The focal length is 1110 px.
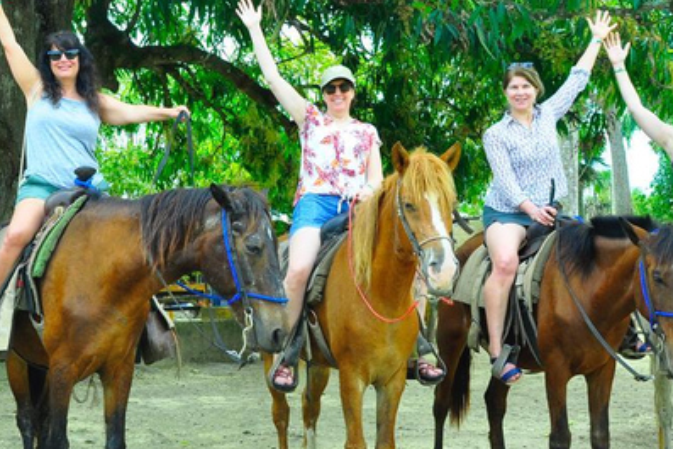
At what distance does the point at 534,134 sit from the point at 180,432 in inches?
170

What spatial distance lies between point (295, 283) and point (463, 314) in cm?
158

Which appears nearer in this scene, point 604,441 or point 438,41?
point 604,441

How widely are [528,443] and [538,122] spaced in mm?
3293

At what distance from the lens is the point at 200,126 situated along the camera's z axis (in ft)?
51.1

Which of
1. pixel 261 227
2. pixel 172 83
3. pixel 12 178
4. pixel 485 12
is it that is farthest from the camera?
pixel 172 83

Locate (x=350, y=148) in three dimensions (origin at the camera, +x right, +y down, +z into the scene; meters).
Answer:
(0.08, -0.45, 6.50)

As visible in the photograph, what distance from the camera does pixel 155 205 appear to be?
17.7ft

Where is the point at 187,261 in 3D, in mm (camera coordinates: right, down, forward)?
(-714, 178, 5267)

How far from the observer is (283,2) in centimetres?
824

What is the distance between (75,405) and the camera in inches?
419

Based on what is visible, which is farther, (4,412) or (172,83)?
(172,83)

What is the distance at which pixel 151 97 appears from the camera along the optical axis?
1405 cm

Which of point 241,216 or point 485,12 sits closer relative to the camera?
point 241,216

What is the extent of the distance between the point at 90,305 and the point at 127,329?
221 mm

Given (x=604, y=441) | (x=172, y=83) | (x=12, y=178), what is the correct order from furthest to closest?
(x=172, y=83) → (x=12, y=178) → (x=604, y=441)

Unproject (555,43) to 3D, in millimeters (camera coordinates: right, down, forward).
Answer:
(2117, -1760, 10800)

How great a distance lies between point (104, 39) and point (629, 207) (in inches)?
675

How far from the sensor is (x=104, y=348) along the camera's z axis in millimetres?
5381

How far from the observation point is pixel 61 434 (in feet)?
17.9

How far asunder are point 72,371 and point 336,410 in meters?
5.52

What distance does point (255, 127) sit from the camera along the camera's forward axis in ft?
43.8

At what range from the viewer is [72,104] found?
5994 mm
